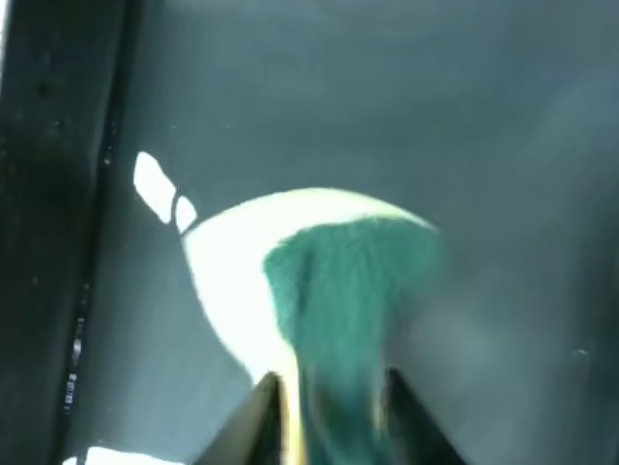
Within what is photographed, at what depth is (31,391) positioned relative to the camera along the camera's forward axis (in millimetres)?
122

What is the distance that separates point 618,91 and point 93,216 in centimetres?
15.9

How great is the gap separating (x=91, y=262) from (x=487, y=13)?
0.137 meters

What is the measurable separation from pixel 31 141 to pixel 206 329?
0.225 ft

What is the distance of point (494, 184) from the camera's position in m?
0.133

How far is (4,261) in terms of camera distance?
105 mm

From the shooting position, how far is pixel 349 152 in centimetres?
13.4

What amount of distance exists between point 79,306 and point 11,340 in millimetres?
25

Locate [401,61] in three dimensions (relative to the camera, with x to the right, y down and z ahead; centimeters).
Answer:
(2.7, -5.0, 13.2)

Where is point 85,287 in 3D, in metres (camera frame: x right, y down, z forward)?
(-0.066, 0.016, 0.136)

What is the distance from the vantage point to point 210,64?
5.27 inches

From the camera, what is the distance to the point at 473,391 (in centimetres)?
13.8

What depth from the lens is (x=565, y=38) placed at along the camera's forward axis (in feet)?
0.423

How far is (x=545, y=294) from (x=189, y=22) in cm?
13.4

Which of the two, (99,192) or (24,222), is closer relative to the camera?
(24,222)

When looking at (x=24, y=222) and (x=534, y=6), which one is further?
(x=534, y=6)

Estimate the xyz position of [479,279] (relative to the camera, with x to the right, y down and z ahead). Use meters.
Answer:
(0.052, 0.014, 0.135)

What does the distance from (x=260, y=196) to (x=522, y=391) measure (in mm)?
101

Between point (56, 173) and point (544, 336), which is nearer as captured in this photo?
point (56, 173)

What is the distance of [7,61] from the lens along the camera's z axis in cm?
9.5

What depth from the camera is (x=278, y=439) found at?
8.8 cm
